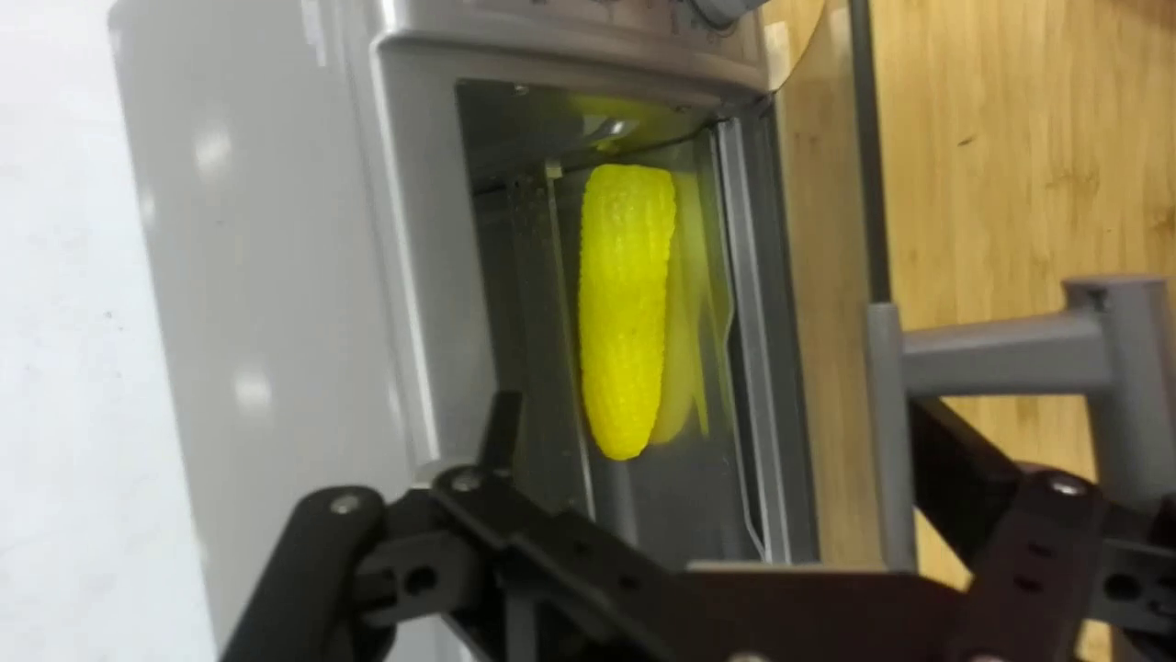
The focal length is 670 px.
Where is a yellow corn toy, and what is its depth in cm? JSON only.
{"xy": [627, 214], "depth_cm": 33.5}
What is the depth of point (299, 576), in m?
0.091
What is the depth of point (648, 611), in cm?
7.9
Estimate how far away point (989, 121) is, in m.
0.308
